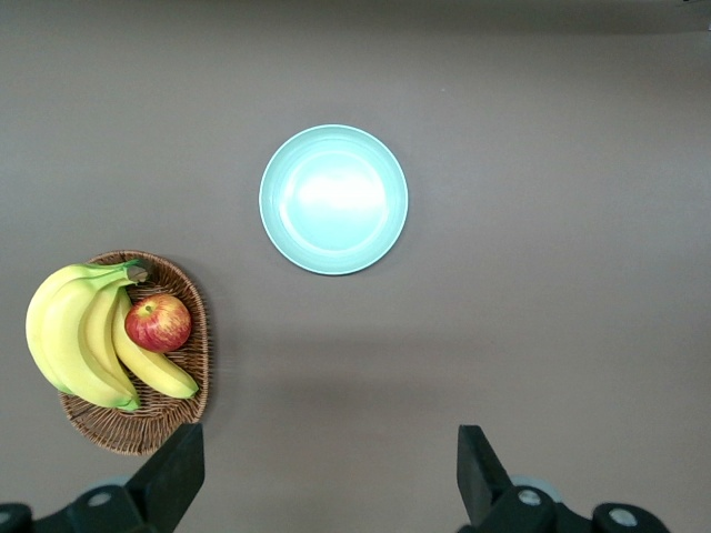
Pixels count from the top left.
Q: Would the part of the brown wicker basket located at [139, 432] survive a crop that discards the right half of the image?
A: yes
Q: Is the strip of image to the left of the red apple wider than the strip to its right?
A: no
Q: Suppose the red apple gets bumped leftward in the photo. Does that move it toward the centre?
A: no
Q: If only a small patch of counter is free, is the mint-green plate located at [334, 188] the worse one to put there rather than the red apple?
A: yes
